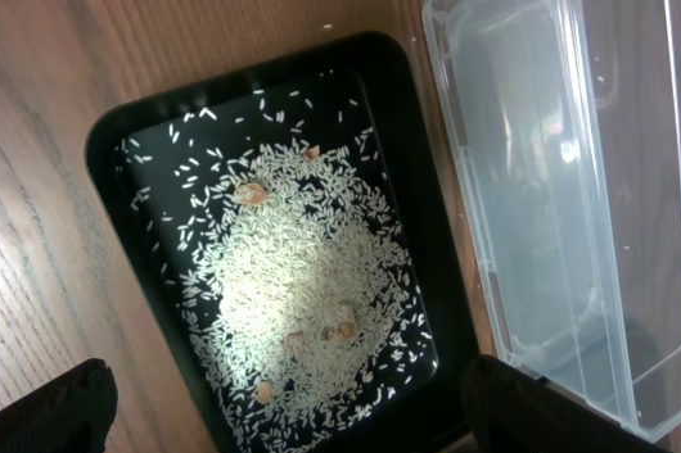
forward gap from the fingertips along the tool axis to the rice-strewn black tray located at (350,76) (centimetres): 22.4
fingers-to-rice-strewn black tray located at (350,76) vertical offset, gripper frame (centimetres): 4.3 up
the rice-strewn black tray located at (350,76) left/right of gripper: right
